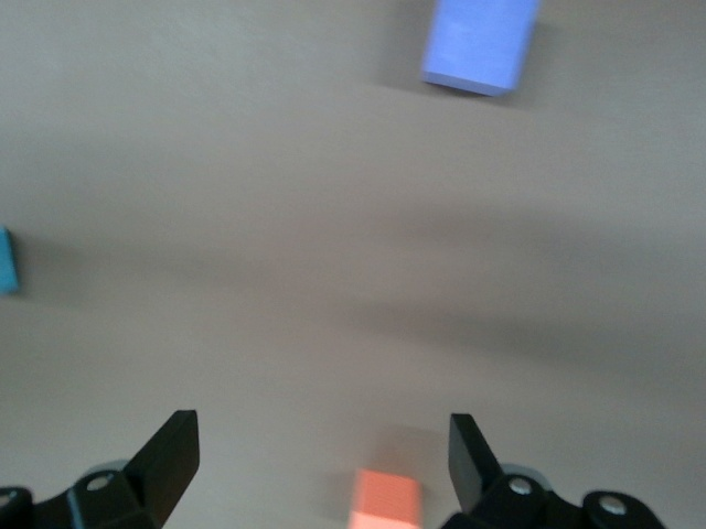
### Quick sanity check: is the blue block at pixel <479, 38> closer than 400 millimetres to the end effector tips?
Yes.

